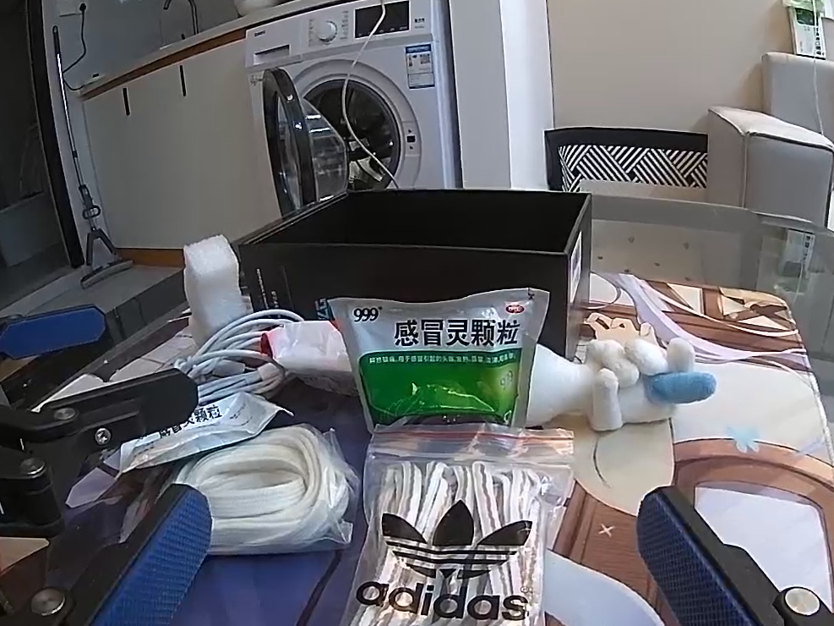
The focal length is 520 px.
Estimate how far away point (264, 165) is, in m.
1.56
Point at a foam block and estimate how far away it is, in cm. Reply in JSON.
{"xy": [215, 279], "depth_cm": 23.9}
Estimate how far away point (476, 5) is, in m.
1.01
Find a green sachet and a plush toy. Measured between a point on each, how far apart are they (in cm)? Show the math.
Green sachet: pixel (443, 364), depth ≈ 20.2 cm
Plush toy: pixel (620, 381), depth ≈ 19.7 cm
Difference across the image ≈ 7.1 cm
Depth difference = 20.2 - 19.7 = 0.5 cm
Total distance = √(difference across the image² + depth difference²) = √(7.1² + 0.5²) = 7.1 cm
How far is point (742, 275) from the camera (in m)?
0.52
